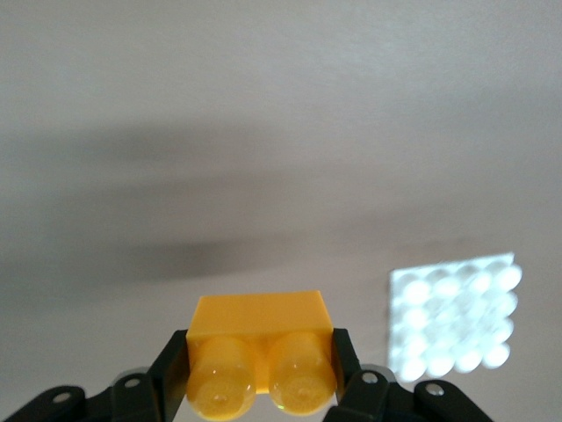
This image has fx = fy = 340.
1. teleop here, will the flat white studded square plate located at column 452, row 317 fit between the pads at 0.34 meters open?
Yes.
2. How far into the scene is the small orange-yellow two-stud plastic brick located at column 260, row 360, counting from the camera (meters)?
0.145 meters.
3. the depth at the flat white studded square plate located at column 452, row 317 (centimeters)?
35.5 centimeters.
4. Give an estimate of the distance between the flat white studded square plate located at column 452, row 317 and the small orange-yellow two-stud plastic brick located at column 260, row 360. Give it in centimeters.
28.5 centimeters.
